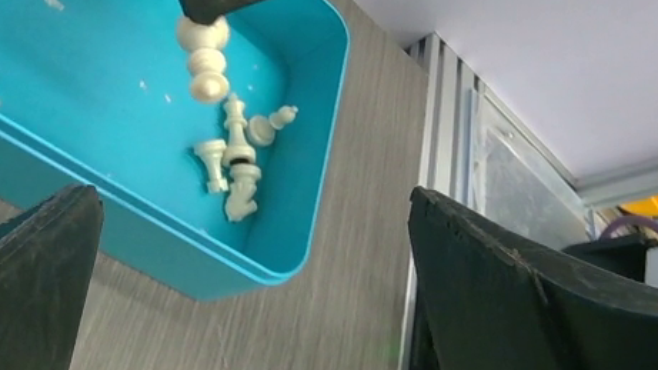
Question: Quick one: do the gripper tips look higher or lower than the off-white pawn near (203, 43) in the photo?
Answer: Lower

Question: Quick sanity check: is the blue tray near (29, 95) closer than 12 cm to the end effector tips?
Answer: No

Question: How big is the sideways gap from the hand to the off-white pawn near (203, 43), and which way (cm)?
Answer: left 1.8

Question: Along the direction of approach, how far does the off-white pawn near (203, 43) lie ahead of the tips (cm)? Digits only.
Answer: 6.5

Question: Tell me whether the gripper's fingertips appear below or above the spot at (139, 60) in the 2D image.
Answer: Below

